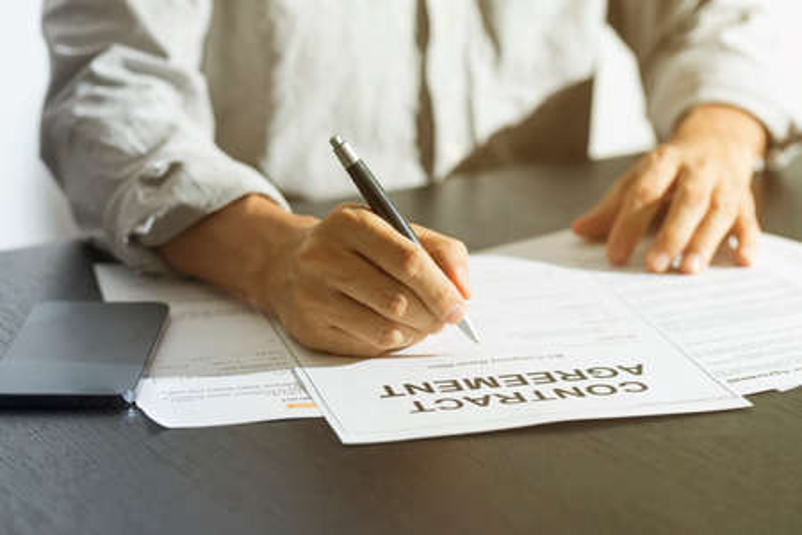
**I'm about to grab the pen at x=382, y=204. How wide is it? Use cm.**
approximately 1.0 cm

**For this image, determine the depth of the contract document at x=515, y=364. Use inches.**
approximately 28.5 in

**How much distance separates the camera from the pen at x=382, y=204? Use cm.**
approximately 75.0 cm

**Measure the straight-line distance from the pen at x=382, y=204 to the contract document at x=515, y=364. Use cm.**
approximately 10.8 cm

